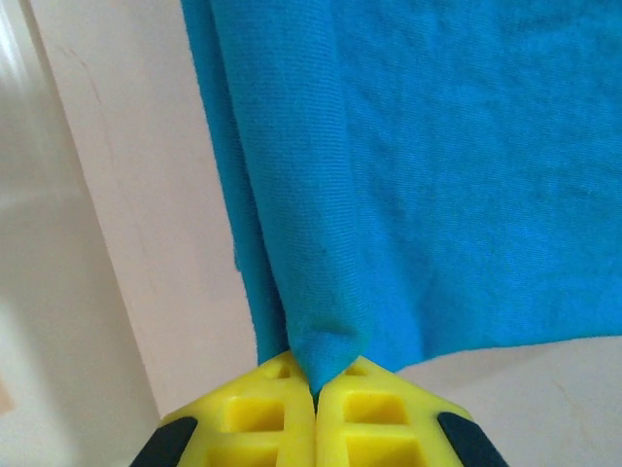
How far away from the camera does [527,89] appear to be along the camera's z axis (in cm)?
14.9

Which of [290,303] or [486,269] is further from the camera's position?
[486,269]

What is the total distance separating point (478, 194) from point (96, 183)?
35.4 cm

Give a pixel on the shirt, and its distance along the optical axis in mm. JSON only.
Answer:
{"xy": [466, 175], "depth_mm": 155}

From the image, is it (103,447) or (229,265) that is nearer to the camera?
(229,265)

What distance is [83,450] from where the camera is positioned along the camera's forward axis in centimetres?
39.2

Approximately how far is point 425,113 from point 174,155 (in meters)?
0.205

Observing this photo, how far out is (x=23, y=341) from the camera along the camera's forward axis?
35.8 centimetres

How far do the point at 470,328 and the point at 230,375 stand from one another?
233 mm

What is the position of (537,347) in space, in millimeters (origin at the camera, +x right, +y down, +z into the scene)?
(107, 54, 179)

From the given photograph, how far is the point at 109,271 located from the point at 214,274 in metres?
0.185

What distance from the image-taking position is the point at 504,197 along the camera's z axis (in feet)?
0.512

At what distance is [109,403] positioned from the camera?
414mm

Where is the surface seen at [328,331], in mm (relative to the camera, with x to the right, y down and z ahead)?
(4, 22, 86)

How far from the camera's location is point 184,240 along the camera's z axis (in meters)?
0.315

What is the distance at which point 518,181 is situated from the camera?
155mm

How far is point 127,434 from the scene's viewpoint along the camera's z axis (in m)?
0.427

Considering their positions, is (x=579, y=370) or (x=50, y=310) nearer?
(x=579, y=370)
